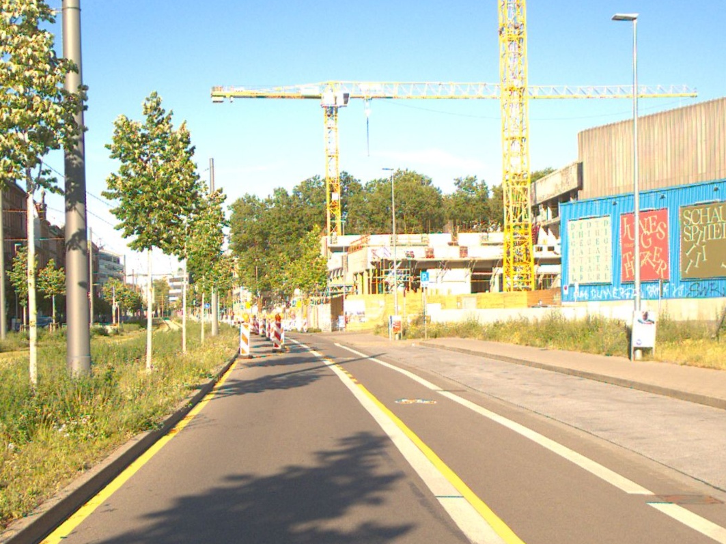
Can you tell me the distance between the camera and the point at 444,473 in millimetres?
10862

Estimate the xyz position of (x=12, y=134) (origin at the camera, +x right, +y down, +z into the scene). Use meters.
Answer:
(-4.10, -1.53, 12.89)

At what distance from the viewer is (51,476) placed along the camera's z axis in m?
9.56

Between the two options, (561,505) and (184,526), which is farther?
(561,505)

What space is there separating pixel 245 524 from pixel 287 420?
26.2ft

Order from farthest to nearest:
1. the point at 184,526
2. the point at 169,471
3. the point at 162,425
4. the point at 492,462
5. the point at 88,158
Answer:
the point at 88,158, the point at 162,425, the point at 492,462, the point at 169,471, the point at 184,526

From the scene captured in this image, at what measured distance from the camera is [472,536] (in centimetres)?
769

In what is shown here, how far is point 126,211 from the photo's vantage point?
82.8 ft

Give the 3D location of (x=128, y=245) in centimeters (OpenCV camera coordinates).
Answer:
(-542, -58, 2535)

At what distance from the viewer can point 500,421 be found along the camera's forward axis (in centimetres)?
1618

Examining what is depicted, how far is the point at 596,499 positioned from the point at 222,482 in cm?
337

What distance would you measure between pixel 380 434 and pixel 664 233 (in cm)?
5907

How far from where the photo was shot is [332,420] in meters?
16.1

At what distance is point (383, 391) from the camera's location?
22.5m

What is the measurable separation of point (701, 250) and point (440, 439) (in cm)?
5719

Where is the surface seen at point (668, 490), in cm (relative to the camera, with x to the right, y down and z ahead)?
(282, 192, 1018)

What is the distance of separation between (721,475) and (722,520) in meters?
2.44

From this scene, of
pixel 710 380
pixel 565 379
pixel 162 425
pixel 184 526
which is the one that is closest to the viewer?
pixel 184 526

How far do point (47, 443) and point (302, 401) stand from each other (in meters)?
8.57

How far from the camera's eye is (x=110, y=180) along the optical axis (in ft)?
80.3

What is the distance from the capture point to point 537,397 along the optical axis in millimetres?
20507

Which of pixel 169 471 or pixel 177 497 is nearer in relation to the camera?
pixel 177 497

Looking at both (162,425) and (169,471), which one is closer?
(169,471)
